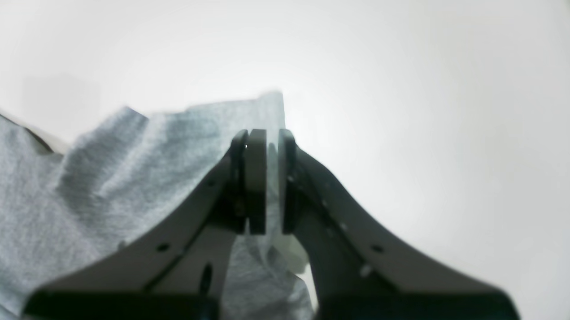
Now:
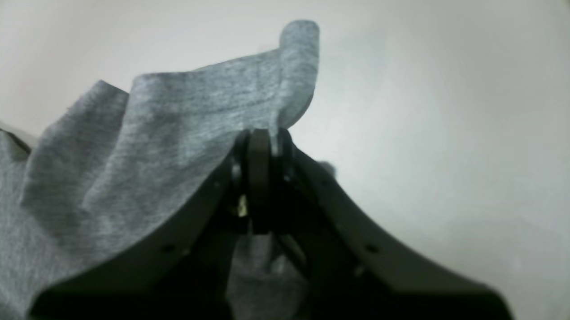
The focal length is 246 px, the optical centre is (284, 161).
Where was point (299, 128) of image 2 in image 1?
hidden
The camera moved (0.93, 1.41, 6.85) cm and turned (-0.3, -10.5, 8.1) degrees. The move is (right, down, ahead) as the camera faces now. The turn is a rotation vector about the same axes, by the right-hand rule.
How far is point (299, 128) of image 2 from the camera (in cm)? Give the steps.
Same point in image 1: hidden, so can't triangulate
Estimated depth ≈ 12.4 cm
